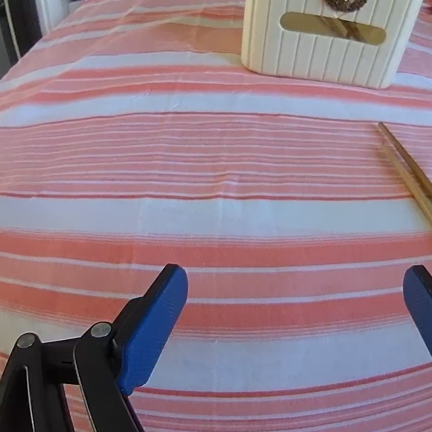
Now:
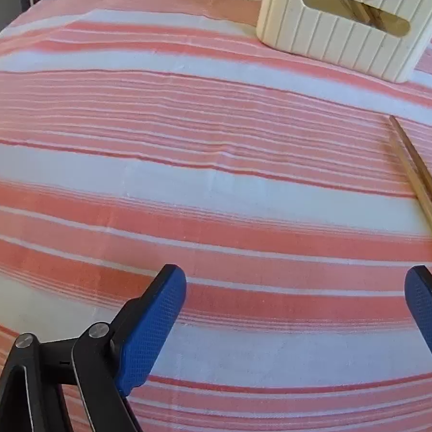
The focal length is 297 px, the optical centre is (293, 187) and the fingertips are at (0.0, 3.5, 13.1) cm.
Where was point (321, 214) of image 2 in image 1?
[325, 225]
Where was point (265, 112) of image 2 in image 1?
[261, 138]
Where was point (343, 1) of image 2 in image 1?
[319, 19]
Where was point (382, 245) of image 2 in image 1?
[385, 246]
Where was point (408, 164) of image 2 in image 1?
[401, 166]
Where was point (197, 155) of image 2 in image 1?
[204, 187]
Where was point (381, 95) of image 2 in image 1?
[367, 104]
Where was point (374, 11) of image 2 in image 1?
[350, 24]
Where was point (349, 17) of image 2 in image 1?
[327, 33]
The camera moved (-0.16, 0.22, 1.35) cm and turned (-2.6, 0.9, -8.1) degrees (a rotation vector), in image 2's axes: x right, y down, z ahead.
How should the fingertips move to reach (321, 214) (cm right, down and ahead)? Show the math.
Match in image 1: (325, 225)
Lens distortion: small
Without the rotation = (325, 225) rotated by (2.6, -0.9, 8.1) degrees = (315, 215)
Disparity in x = 315 - 321 = -6 px, too small to triangulate
Depth by eye ≈ 15.6 cm
Right of the camera = (x - centre x) * depth / focal length = (321 - 293) * 15.6 / 297 = 1.5 cm
Down from the camera = (y - centre y) * depth / focal length = (214 - 187) * 15.6 / 297 = 1.4 cm
Offset = (right, down, depth) - fingertips = (1.5, 1.4, 15.6) - (0.0, 3.5, 13.1) = (1.5, -2.1, 2.5) cm
If I closed now, would that point be between the fingertips? no
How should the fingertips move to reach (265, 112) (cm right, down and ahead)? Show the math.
Match in image 1: (261, 138)
Lens distortion: small
Without the rotation = (261, 138) rotated by (2.6, -0.9, 8.1) degrees = (264, 120)
Disparity in y = 120 - 112 = 8 px, too small to triangulate
Depth by eye ≈ 19.1 cm
Right of the camera = (x - centre x) * depth / focal length = (265 - 293) * 19.1 / 297 = -1.8 cm
Down from the camera = (y - centre y) * depth / focal length = (112 - 187) * 19.1 / 297 = -4.8 cm
Offset = (right, down, depth) - fingertips = (-1.8, -4.8, 19.1) - (0.0, 3.5, 13.1) = (-1.8, -8.3, 6.0) cm
If I closed now, would that point be between the fingertips? no
